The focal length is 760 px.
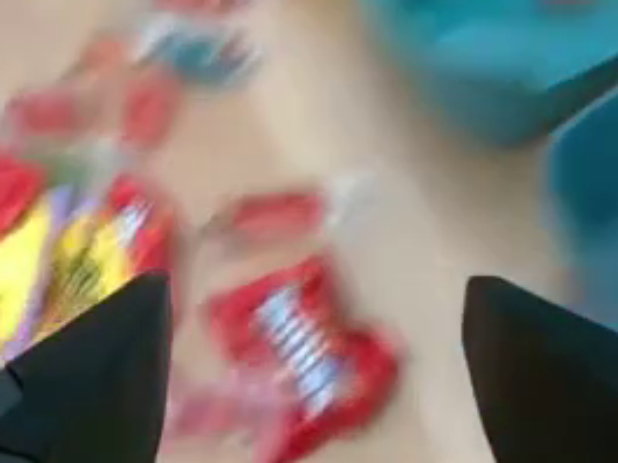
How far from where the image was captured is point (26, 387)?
0.069 m

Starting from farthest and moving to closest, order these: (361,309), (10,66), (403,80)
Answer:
(10,66)
(403,80)
(361,309)

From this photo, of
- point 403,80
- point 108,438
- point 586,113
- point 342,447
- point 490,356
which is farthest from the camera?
point 403,80

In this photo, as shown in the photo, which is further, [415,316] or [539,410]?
[415,316]

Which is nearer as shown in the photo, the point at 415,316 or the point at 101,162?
the point at 415,316

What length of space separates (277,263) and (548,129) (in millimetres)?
133

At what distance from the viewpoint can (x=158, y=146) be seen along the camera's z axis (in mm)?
383

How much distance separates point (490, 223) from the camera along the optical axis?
0.333 m

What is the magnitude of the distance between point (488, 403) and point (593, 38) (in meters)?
0.300

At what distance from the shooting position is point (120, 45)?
41.8 centimetres

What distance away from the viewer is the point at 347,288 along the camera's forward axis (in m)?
0.329

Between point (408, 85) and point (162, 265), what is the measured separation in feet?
0.483

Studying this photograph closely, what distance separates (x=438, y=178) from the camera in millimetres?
346

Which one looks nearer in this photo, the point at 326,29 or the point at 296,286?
the point at 296,286

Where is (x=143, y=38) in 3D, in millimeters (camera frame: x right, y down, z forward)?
(-94, -109, 415)

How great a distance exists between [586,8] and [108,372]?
13.80 inches

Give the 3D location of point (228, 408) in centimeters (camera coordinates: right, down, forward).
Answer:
(-3.4, 7.2, 31.4)

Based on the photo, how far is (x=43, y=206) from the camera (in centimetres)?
36.3

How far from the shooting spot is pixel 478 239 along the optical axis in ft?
1.082

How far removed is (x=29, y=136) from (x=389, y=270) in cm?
20.8

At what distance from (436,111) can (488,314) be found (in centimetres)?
26.7

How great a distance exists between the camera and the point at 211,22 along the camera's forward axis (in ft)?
1.360

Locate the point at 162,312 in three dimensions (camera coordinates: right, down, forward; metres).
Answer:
(-0.018, 0.010, 0.093)
